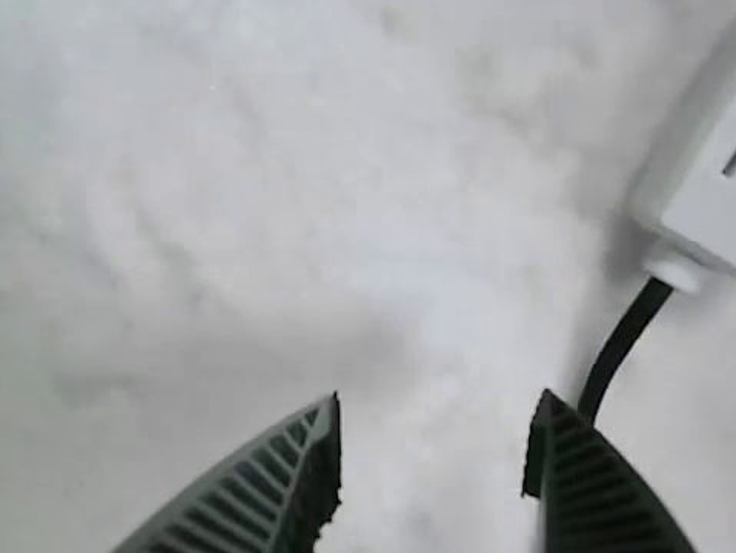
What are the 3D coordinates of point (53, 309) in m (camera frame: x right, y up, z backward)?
(-0.077, -0.008, -0.171)

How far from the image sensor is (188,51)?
15.4 centimetres

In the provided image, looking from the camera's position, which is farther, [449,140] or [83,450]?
[83,450]

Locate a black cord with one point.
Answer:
(615, 347)

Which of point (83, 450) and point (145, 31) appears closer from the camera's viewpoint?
point (145, 31)

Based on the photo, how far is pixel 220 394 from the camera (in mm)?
172

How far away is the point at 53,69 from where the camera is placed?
158 millimetres

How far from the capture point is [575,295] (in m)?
0.16

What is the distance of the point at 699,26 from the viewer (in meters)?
0.14

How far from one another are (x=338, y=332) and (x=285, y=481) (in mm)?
62

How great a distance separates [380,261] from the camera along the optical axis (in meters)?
0.16

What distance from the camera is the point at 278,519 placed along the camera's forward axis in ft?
0.31

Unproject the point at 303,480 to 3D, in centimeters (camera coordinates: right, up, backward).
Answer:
(-1.0, -3.1, -10.5)

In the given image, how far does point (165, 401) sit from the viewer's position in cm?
17.4

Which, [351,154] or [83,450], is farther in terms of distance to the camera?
[83,450]

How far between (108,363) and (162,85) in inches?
2.70

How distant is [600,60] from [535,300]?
53mm

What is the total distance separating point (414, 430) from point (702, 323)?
71 millimetres
